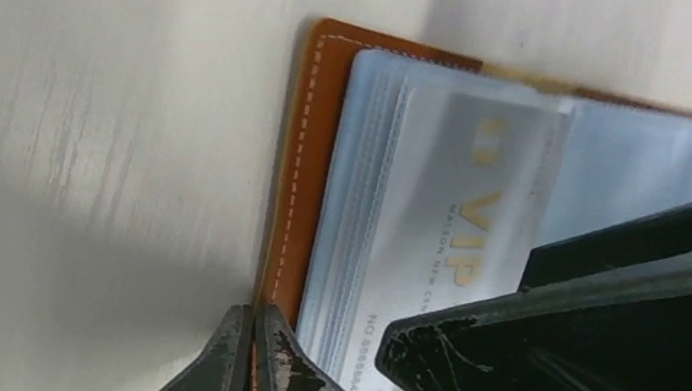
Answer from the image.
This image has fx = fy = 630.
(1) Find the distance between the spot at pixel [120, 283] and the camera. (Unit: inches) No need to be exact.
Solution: Its depth is about 5 in.
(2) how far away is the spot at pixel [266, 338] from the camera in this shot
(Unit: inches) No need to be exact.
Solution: It's roughly 5 in from the lens.
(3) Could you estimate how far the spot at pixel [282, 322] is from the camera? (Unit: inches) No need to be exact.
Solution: Depth: 5 in.
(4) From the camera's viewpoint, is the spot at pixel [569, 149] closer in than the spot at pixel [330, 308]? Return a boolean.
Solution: False
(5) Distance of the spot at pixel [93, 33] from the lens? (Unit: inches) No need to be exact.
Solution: 4 in or so.
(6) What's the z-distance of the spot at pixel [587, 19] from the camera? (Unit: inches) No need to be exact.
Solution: Close to 8 in.
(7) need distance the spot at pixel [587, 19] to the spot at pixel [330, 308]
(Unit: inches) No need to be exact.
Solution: Straight line: 5 in.
